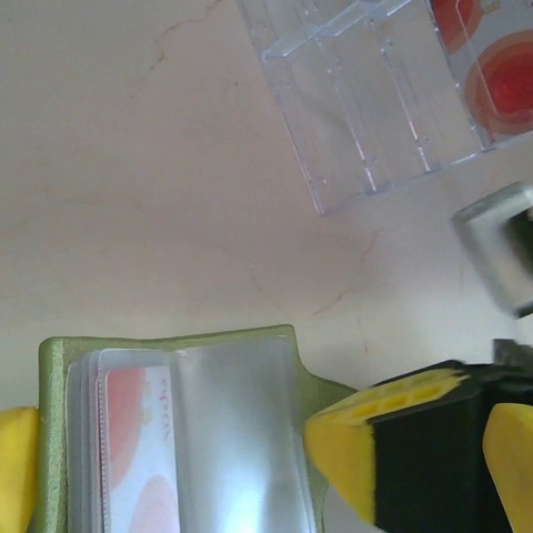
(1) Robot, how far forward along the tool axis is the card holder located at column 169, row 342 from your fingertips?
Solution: Looks like 76 mm.
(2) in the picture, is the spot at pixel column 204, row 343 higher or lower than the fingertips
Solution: The spot at pixel column 204, row 343 is higher in the picture.
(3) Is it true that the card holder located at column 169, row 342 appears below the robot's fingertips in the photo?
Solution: No.
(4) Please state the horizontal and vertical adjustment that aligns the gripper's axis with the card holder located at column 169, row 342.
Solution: The sideways and vertical offset from the gripper's axis to the card holder located at column 169, row 342 is 38 mm left and 32 mm down.
